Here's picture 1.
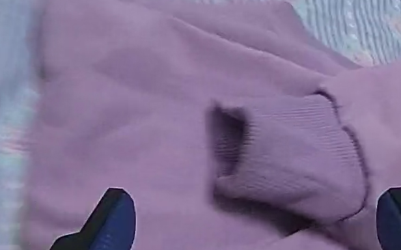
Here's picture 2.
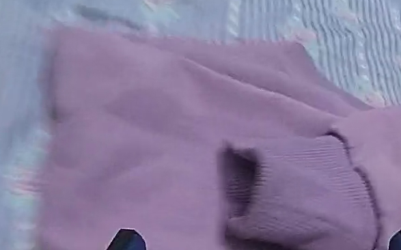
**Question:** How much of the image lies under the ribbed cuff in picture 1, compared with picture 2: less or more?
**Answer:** more

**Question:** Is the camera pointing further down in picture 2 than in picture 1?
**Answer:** no

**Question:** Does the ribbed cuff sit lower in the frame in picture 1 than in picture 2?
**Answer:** no

